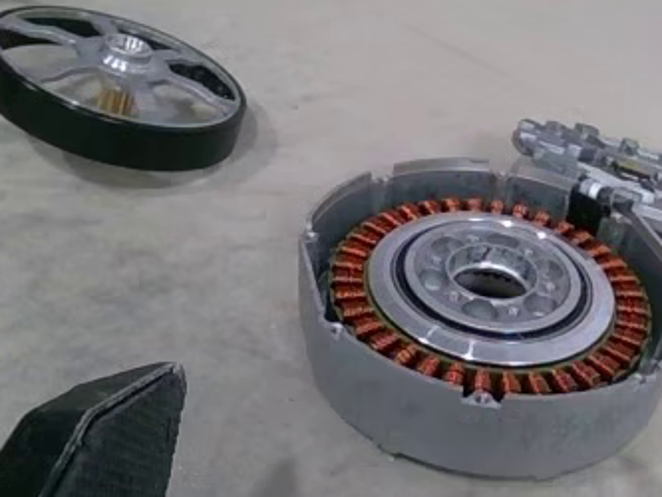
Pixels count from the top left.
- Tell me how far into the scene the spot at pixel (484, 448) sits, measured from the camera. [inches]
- 6.0 in
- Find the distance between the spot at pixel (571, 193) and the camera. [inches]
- 8.6 in
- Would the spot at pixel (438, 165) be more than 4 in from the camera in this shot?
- yes
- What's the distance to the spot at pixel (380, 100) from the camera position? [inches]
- 12.0 in
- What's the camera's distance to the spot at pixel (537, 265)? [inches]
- 7.3 in
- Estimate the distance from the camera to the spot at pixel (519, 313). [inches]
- 6.8 in
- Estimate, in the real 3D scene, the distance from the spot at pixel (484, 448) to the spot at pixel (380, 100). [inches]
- 7.1 in
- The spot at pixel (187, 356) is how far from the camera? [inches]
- 7.1 in
